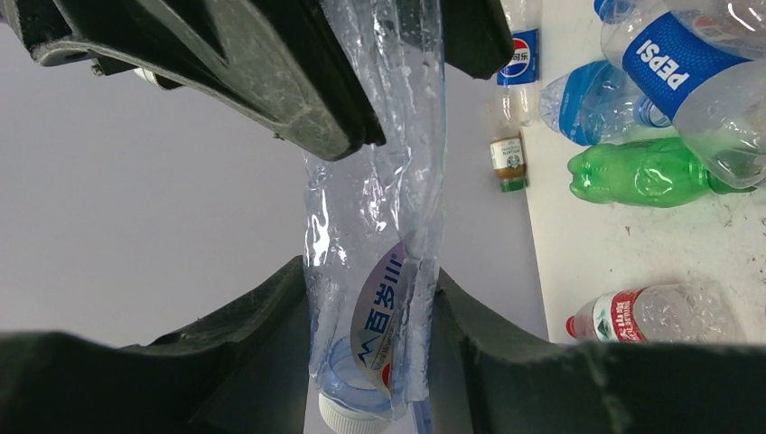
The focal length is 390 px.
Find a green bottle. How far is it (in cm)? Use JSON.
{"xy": [647, 172], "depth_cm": 32.4}
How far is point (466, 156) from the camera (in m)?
0.728
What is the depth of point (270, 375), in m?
0.089
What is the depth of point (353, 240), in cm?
11.6
